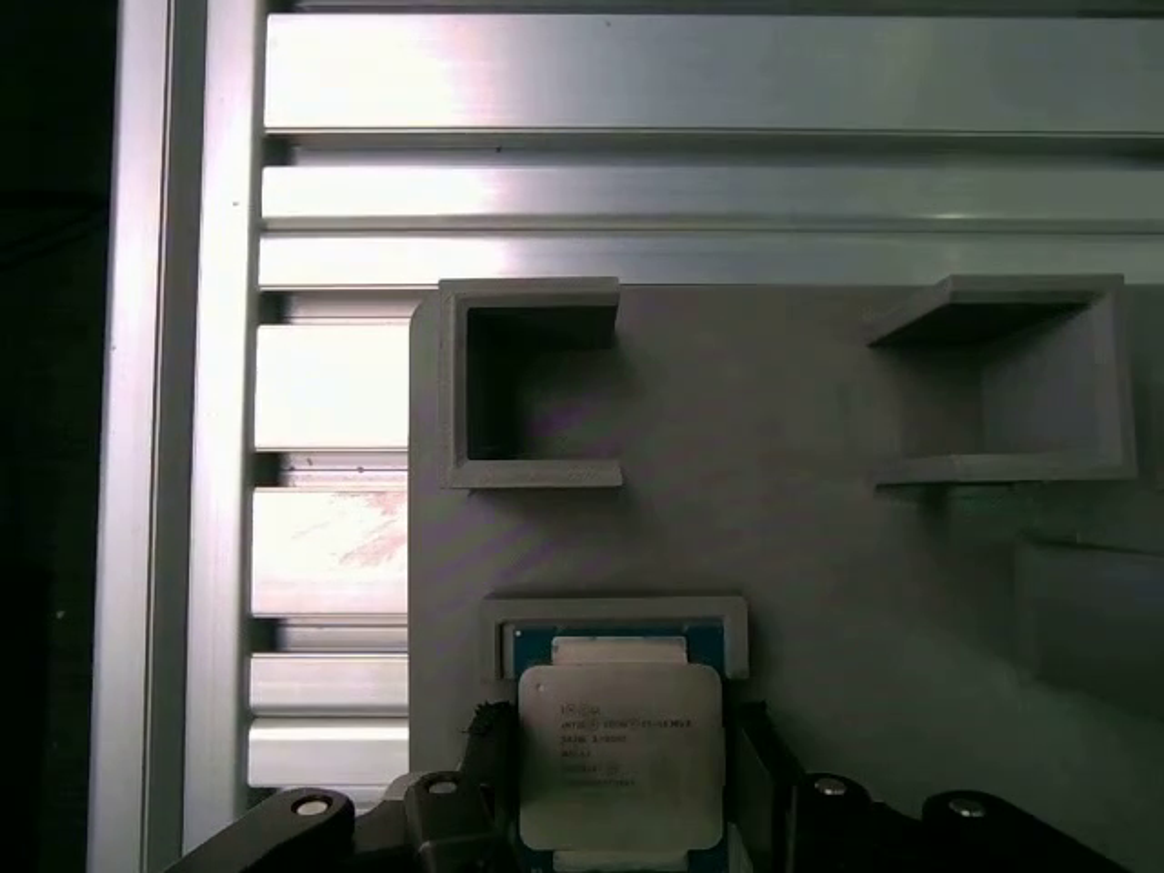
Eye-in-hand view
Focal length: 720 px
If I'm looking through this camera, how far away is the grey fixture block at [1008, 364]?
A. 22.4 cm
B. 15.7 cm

B

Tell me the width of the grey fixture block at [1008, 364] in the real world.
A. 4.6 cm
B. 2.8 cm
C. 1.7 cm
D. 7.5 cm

A

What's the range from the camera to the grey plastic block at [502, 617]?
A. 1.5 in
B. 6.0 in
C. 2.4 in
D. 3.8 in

B

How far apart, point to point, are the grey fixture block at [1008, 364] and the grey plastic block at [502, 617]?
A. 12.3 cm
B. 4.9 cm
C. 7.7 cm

A

